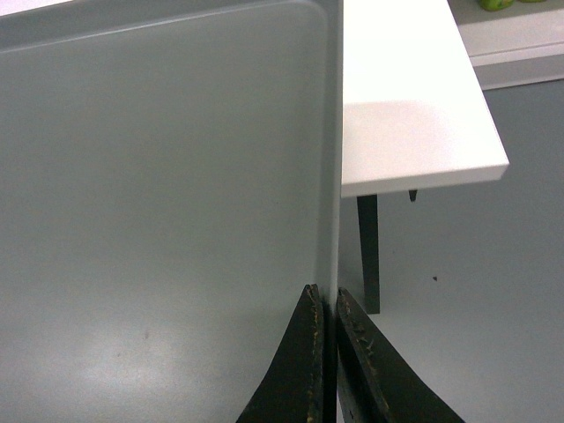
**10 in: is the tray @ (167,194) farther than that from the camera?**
no

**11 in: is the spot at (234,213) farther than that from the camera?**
no

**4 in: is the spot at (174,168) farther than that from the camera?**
yes

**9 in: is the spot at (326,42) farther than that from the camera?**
no

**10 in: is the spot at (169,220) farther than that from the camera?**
no

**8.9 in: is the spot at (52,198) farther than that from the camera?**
no

